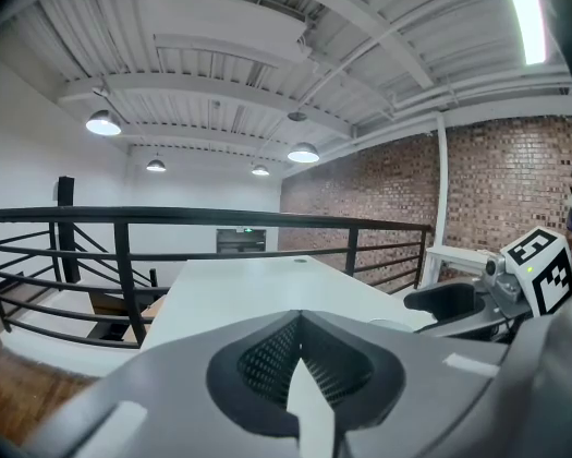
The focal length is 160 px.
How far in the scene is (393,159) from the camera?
235.4 centimetres

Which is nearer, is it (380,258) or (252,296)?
(252,296)

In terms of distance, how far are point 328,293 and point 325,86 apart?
9.570 ft

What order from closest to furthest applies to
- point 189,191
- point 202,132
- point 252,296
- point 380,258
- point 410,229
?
point 252,296 < point 410,229 < point 380,258 < point 202,132 < point 189,191

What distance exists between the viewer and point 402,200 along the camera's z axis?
224.0cm

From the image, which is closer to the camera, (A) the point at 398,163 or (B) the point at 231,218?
(B) the point at 231,218

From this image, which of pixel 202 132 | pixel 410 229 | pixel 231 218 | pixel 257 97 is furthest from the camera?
pixel 202 132

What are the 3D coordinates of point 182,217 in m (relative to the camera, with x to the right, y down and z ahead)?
(-0.490, -0.054, 0.718)

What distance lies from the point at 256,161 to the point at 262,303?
20.254 feet

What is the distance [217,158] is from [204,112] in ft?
8.055

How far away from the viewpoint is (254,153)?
17.829ft

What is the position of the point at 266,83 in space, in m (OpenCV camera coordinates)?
(-0.349, -2.304, 2.109)

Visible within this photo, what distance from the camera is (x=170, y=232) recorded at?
15.461 ft

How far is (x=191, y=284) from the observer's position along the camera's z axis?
459mm

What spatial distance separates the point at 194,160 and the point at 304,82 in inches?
178.50

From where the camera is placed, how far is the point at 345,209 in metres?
3.381

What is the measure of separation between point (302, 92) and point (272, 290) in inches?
119.88

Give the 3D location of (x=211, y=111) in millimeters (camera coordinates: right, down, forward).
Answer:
(-1610, -2480, 2940)

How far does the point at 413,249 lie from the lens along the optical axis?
2.066m

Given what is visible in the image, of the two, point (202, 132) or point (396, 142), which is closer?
point (396, 142)

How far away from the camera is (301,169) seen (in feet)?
16.827

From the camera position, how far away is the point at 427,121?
1.707m

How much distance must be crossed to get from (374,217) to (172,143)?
6091mm
